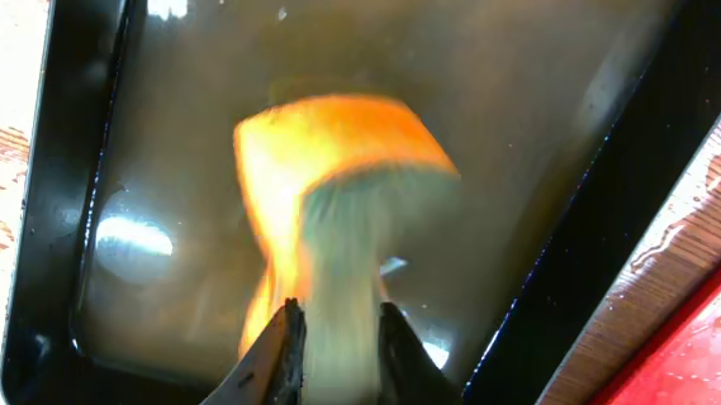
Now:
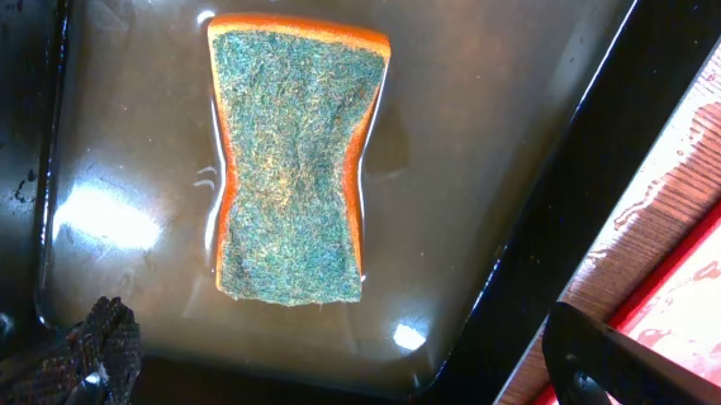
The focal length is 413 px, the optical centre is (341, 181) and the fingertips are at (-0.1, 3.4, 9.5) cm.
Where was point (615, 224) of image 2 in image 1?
[631, 267]
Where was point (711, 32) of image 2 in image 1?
out of view
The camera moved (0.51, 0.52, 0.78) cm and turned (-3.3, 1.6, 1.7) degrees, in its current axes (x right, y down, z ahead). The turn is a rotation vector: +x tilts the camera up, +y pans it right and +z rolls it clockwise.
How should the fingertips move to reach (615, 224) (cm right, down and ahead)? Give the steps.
In image 1: (631, 267)
Lens distortion: small
Without the rotation = (631, 267) rotated by (3.3, -1.6, -1.7) degrees = (613, 233)
Disparity in y = 233 - 224 = 9 px, too small to triangulate
Depth ≈ 18.4 cm
Right of the camera ≈ 12.4 cm
Down from the camera ≈ 2.0 cm
From the fingertips = (right, down, depth) - fingertips = (12.4, 2.0, 18.4) - (-0.1, 3.4, 9.5) = (12.5, -1.4, 8.9) cm
Would closing now pinch that exact spot? no
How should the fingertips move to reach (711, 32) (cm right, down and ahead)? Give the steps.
In image 1: out of view, so can't triangulate
Depth ≈ 11.4 cm
Right of the camera ≈ 10.4 cm
Down from the camera ≈ -4.2 cm
From the fingertips = (right, down, depth) - fingertips = (10.4, -4.2, 11.4) - (-0.1, 3.4, 9.5) = (10.5, -7.6, 1.9) cm
Would closing now pinch that exact spot? no
